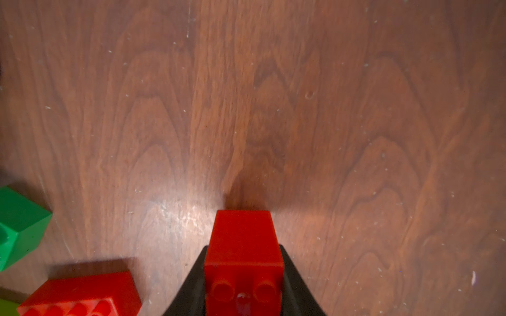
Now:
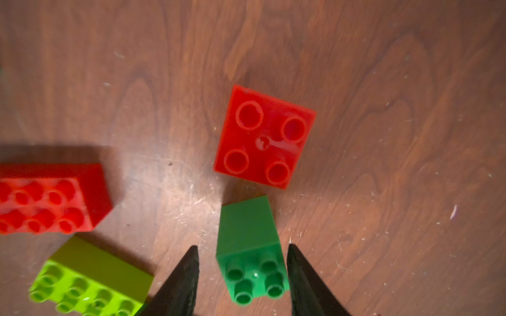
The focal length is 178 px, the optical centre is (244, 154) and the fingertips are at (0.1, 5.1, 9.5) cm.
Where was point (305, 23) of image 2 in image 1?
[284, 145]
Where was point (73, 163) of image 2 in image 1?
[107, 273]
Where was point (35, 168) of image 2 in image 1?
[78, 284]
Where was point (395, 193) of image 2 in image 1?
[404, 267]
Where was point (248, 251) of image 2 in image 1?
out of view
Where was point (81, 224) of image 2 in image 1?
out of view
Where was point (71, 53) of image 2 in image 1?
[102, 195]
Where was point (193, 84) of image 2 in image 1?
[197, 203]
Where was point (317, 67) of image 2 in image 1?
[301, 175]
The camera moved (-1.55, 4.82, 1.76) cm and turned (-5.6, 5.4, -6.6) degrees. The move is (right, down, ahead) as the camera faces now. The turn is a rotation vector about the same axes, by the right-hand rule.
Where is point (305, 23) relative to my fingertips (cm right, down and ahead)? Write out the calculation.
In image 1: (284, 145)
Lens distortion: small
Without the rotation = (284, 145) rotated by (5.6, -5.4, 6.6) degrees = (269, 131)
Shift in y = 131 - 23 = 108 px
Pixels from centre = 131 - 154 = -23 px
Depth = (focal length * move down - pixels from centre * move ahead) / shift = (178 * 4.82 - (-23) * 1.76) / 108 = (857.96 - (-40.48)) / 108 = 898.44 / 108 = 8.3 cm
Right of the camera ~ 2.9 cm
Down from the camera ~ -5.8 cm
Offset = (right, down, depth) - fingertips = (2.9, -5.8, 8.3) - (0.1, 5.1, 9.5) = (2.8, -10.9, -1.2) cm
If I closed now, would that point be between the fingertips? no
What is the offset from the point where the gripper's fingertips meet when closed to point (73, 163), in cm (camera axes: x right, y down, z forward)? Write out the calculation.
In image 1: (107, 273)
Lens distortion: small, but non-square pixels can throw off triangulation
Depth ~ 10.2 cm
Right of the camera = (x - centre x) * depth / focal length = (73 - 244) * 10.2 / 178 = -9.8 cm
Down from the camera = (y - centre y) * depth / focal length = (163 - 154) * 10.2 / 178 = 0.5 cm
Offset = (right, down, depth) - fingertips = (-9.8, 0.5, 10.2) - (0.1, 5.1, 9.5) = (-9.9, -4.6, 0.7) cm
If I closed now, would that point be between the fingertips? no
